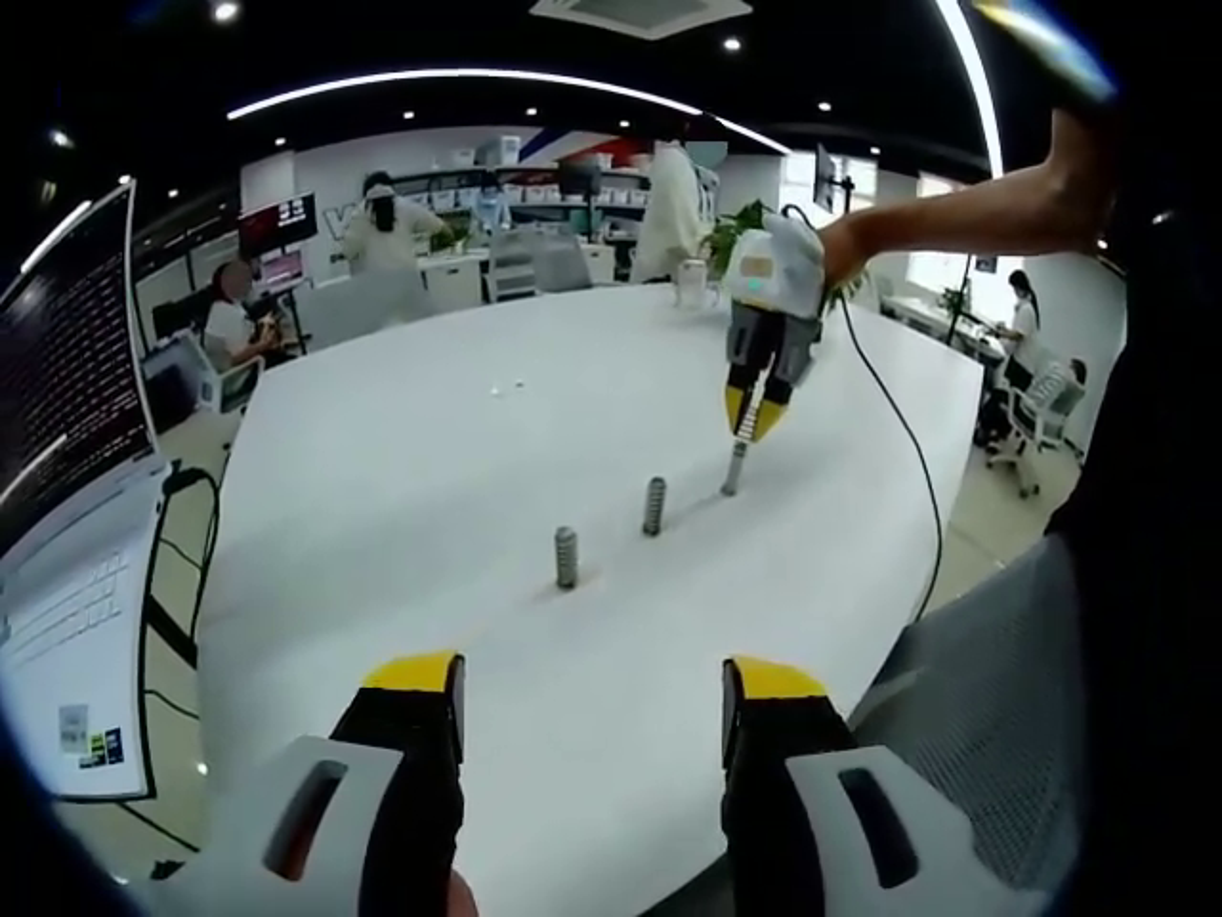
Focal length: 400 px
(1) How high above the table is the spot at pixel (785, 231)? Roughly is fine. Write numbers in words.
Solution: two hundred sixty-one millimetres
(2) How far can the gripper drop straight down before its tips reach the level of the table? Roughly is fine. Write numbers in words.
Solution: one hundred forty millimetres
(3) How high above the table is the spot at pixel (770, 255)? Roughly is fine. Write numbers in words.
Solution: two hundred forty-one millimetres
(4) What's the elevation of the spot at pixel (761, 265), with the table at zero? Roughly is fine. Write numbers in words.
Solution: two hundred thirty-two millimetres
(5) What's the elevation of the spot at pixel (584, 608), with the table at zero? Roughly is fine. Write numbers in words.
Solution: zero millimetres
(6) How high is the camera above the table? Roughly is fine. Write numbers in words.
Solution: two hundred fifty-six millimetres
